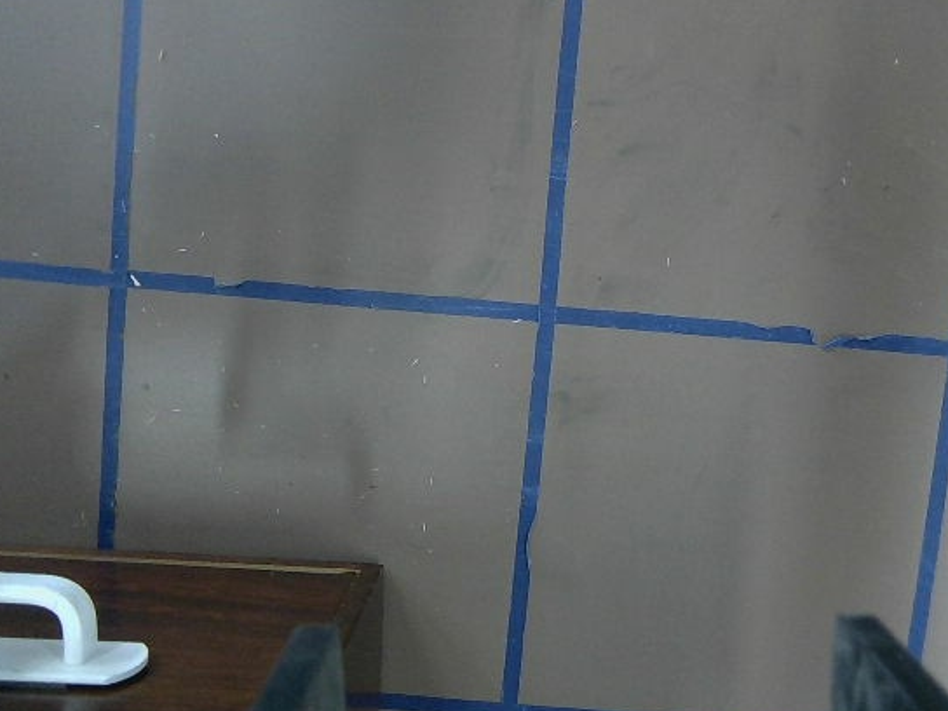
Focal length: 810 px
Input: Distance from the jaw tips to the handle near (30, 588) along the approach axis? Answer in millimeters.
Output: 177 mm
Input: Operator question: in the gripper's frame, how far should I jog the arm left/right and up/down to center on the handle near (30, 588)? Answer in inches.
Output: 8.8 in left, 2.6 in down
